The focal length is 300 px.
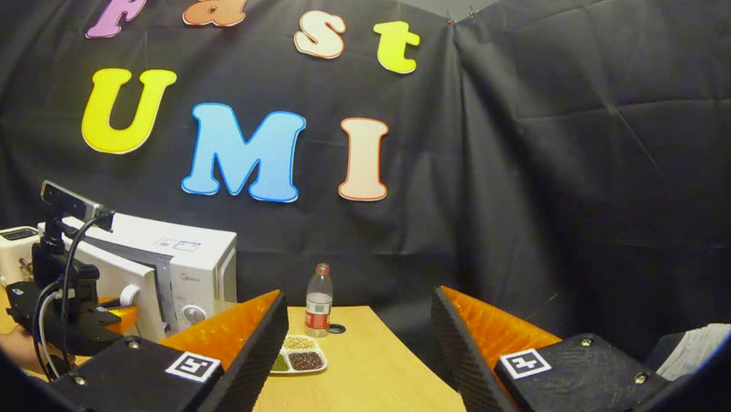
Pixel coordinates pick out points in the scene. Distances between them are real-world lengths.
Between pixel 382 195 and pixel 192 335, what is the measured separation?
85.0 cm

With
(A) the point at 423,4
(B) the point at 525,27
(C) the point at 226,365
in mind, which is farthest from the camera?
(A) the point at 423,4

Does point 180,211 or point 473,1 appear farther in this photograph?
point 473,1

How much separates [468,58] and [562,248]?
0.885 metres

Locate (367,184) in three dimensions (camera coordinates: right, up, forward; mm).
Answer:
(6, 75, 907)

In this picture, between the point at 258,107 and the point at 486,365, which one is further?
the point at 258,107

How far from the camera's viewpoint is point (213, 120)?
2.377 ft

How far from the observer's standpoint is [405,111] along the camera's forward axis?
960mm

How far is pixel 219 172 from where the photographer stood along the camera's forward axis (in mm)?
747

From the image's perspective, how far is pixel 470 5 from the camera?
1.072 m

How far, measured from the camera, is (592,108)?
23.08 inches

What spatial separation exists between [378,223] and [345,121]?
0.383 metres

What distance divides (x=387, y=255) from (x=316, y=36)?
2.904 ft

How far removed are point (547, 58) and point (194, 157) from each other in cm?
116.0

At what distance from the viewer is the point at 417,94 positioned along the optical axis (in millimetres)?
974

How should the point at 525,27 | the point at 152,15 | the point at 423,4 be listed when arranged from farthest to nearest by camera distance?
the point at 423,4 > the point at 525,27 > the point at 152,15

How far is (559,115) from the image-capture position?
67.7cm

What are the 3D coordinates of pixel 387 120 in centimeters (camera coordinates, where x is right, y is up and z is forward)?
(7.5, 32.3, 93.2)

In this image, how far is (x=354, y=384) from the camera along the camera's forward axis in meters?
0.455

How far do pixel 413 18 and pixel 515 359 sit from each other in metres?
1.328

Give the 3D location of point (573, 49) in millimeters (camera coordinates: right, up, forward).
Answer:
(671, 527, 605)

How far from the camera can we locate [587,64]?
576 mm
